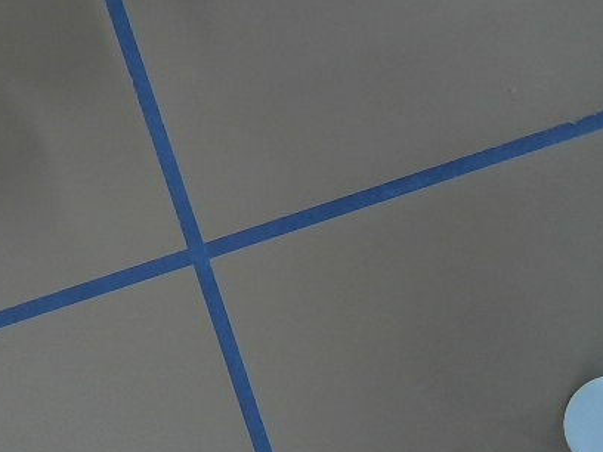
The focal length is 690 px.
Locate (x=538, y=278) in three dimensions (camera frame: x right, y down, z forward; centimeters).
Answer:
(13.9, 3.1, 41.4)

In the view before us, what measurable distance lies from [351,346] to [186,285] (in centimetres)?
10.5

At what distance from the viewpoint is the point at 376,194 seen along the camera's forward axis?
1.347 feet

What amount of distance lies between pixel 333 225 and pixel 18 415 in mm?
224

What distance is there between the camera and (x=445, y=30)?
40.8cm

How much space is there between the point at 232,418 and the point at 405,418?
0.103 m

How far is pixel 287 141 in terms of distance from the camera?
409 mm

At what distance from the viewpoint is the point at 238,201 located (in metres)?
0.410

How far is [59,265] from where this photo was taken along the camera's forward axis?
1.345 ft

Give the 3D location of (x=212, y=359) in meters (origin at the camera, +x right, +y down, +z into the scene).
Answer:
(-0.054, 0.081, 0.413)

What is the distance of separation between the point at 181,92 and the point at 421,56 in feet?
0.473

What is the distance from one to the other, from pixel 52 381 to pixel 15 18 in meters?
0.221

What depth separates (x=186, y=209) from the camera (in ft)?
1.343

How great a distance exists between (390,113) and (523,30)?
0.091 metres

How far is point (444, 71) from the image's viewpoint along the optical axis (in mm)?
408

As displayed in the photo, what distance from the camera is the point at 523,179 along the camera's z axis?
411mm

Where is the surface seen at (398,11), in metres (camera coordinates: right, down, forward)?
(0.057, -0.127, 0.407)

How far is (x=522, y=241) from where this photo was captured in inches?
16.25
